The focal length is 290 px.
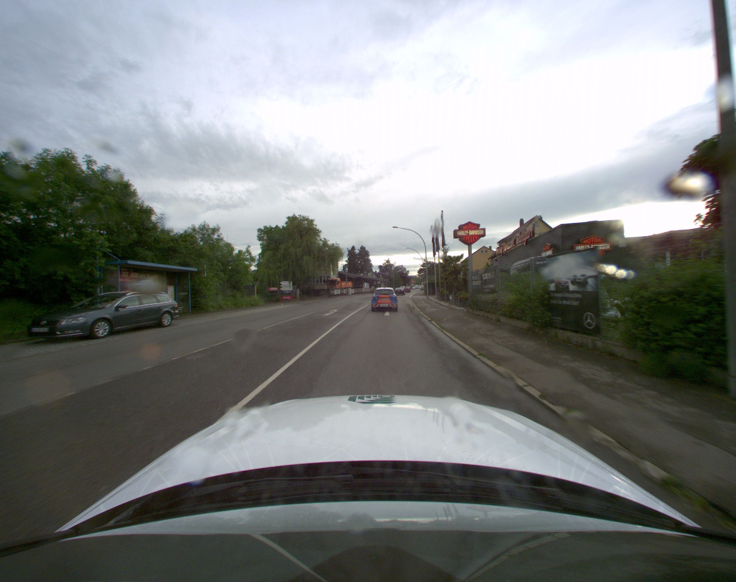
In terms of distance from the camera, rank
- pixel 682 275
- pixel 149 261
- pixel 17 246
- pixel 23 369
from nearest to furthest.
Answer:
pixel 682 275 → pixel 23 369 → pixel 17 246 → pixel 149 261

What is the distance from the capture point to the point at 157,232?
666 inches

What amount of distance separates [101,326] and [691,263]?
561 inches

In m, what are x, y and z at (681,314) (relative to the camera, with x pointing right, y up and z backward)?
(4.57, -0.33, -4.18)

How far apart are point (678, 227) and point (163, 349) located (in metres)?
10.3

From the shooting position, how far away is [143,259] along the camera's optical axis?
15.5m

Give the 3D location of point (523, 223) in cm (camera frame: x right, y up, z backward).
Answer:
(2668, 1143, -4906)

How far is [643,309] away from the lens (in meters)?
4.51

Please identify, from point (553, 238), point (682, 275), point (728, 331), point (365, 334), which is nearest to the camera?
point (728, 331)

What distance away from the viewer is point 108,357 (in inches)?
247

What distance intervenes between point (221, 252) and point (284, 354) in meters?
22.1

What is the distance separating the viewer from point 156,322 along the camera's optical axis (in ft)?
37.6

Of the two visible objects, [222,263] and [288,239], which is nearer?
[222,263]

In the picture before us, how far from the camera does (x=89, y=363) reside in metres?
5.84

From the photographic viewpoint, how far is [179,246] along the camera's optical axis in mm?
17926

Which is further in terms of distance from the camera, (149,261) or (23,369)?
(149,261)

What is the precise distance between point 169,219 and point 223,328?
39.2ft

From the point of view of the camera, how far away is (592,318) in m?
6.04

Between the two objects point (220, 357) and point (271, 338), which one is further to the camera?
point (271, 338)

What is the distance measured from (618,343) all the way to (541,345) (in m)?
1.34

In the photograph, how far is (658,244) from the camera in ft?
14.9

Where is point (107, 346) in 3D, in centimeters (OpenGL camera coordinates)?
(-690, -144, -758)

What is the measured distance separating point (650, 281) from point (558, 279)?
2497 mm
